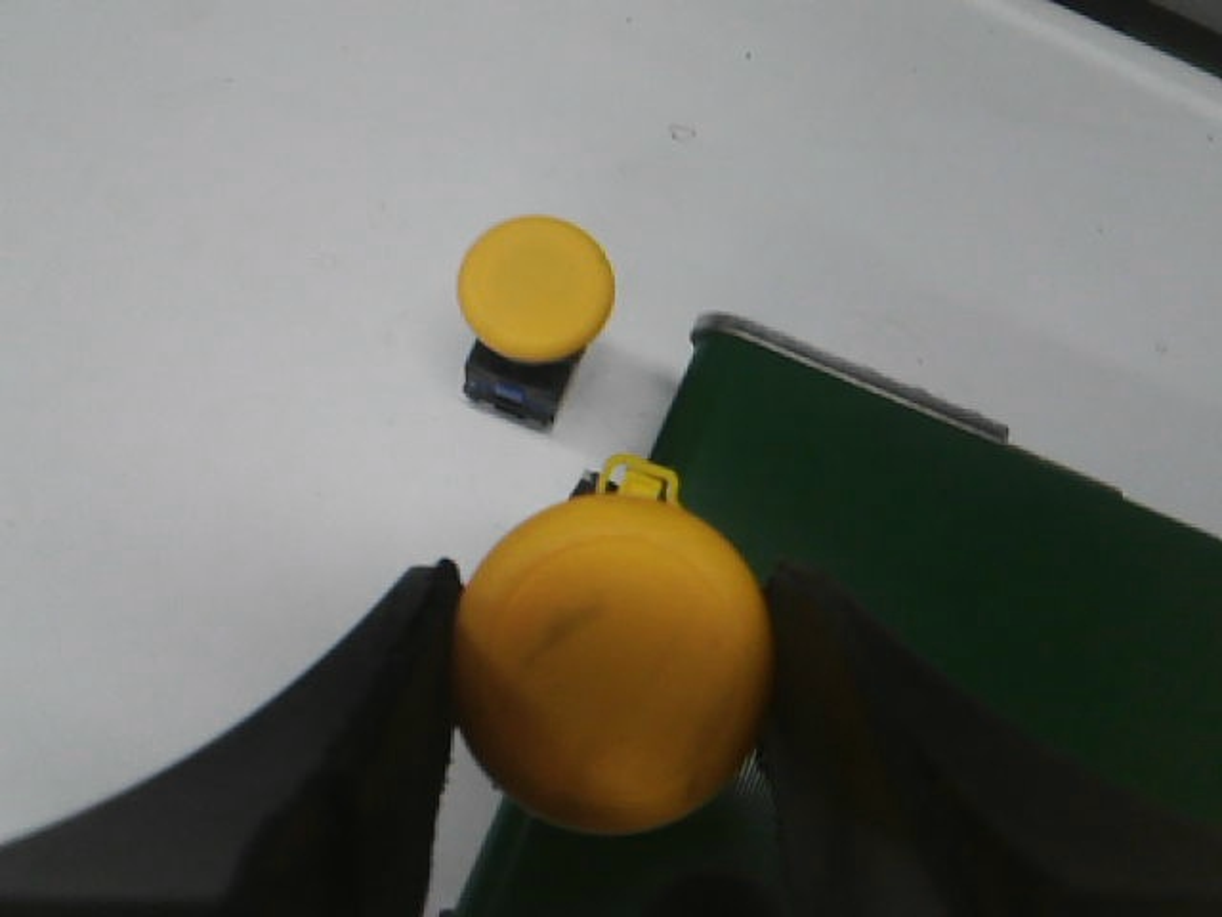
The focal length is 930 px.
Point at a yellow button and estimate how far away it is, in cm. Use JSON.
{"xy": [537, 281], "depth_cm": 22.9}
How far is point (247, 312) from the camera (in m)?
0.296
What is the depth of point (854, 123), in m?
0.337
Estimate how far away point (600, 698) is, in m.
0.112
